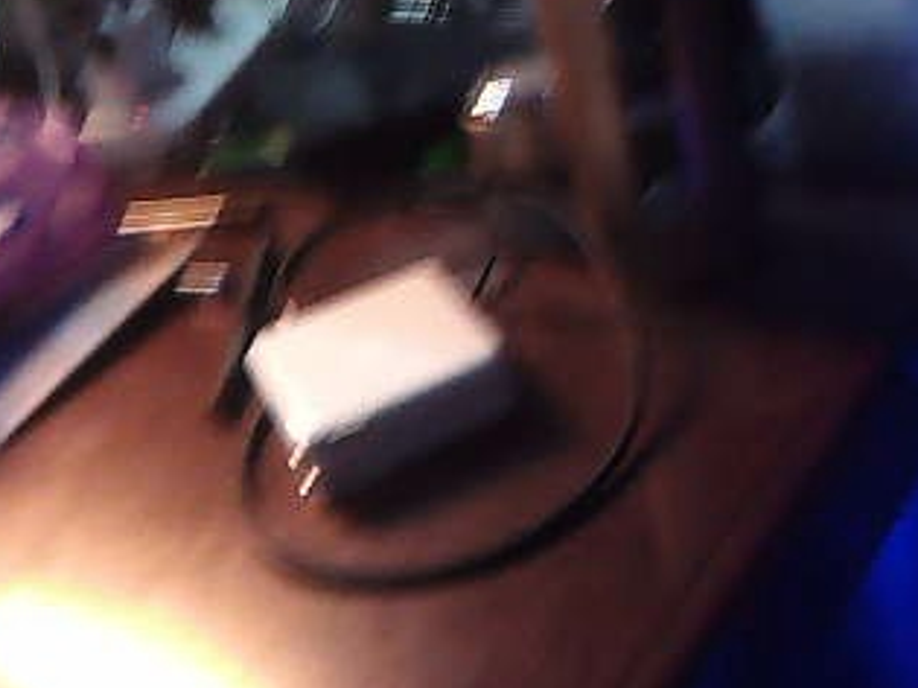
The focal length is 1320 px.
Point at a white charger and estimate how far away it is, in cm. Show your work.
Position in the image: (389, 368)
Edge pixels: (275, 424), (490, 320)
Apparent size = √((490 - 275)² + (424 - 320)²) = 239 px
Physical size ≈ 8.4 cm
Depth = focal length · physical size / apparent size = 1320 · 8.4 / 239 = 46.4 cm
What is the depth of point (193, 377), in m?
0.549
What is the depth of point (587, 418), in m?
0.467
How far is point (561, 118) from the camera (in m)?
0.532
